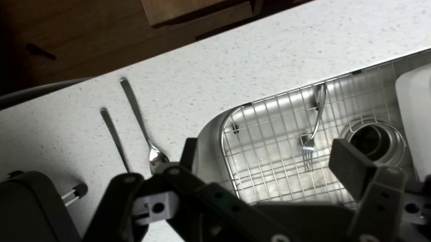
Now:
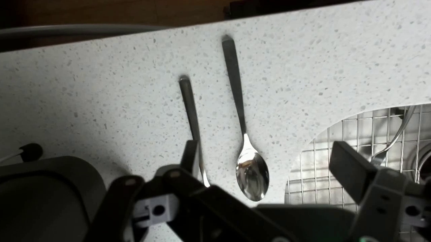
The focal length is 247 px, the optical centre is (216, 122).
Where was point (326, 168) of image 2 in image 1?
[269, 163]
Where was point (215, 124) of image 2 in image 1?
[131, 137]
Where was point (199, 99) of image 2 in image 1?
[116, 122]
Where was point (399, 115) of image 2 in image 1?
[315, 108]
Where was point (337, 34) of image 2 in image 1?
[190, 64]
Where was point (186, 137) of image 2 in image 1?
[114, 149]
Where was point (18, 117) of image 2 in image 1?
[7, 154]
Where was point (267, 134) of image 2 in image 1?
[166, 138]
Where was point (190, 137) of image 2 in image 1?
[116, 149]
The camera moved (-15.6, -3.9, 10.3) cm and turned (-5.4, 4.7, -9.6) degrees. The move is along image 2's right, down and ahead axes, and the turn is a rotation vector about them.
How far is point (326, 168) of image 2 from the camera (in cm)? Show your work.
Same point in image 1: (269, 163)
Lens distortion: small
Without the rotation = (269, 163) rotated by (5.4, -4.7, 9.6) degrees = (242, 145)
Shift in x = 242 - 326 = -84 px
Pixels from centre = 242 - 216 = 26 px
Depth = (focal length × move right - pixels from centre × move ahead) / shift = (247 × (-15.6) - 26 × 10.3) / (-84) = (-3853.2 - 267.8) / (-84) = -4121 / (-84) = 49.1 cm
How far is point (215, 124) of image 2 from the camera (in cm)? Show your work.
Same point in image 1: (131, 137)
Lens distortion: small
Without the rotation = (131, 137) rotated by (5.4, -4.7, 9.6) degrees = (108, 97)
Shift in x = 108 - 215 = -107 px
Pixels from centre = 108 - 216 = -108 px
Depth = (focal length × move right - pixels from centre × move ahead) / shift = (247 × (-15.6) - (-108) × 10.3) / (-107) = (-3853.2 - (-1112.4)) / (-107) = -2740.8 / (-107) = 25.6 cm
